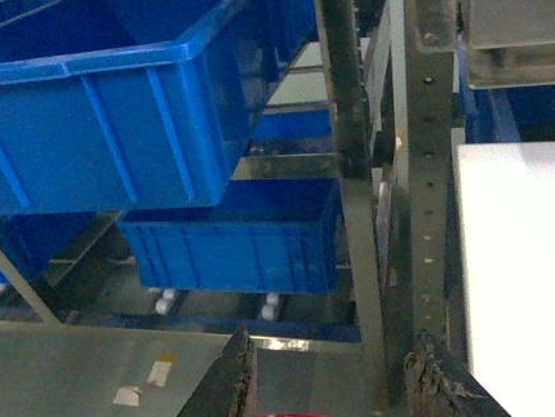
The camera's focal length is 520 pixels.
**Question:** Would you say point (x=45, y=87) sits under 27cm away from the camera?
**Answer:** no

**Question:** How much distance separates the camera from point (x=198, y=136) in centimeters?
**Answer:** About 49.7cm.

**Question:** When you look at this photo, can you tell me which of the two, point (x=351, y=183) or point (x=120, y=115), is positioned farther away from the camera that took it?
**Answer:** Point (x=351, y=183) is farther.

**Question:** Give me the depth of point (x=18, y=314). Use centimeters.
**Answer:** Roughly 112.6cm.

